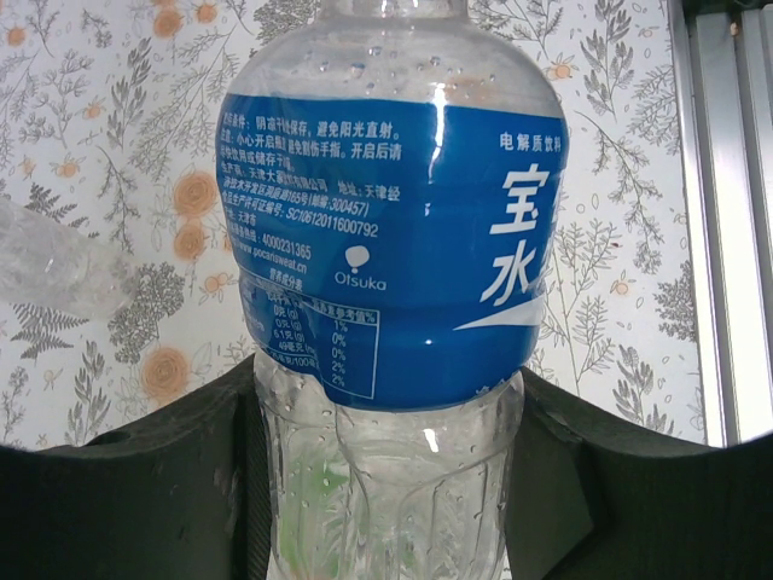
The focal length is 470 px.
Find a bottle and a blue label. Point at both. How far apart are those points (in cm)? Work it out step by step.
Bottle: pixel (393, 144), depth ≈ 5.9 cm
Blue label: pixel (390, 224), depth ≈ 6.2 cm
Gap in the image plane ≈ 1.0 cm
Depth gap = 6.2 - 5.9 = 0.3 cm
Straight-line distance = √(gap in the image plane² + depth gap²) = √(1.0² + 0.3²) = 1.0 cm
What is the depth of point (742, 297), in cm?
30.7
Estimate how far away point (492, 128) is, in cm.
6.1
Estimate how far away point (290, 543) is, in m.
0.10
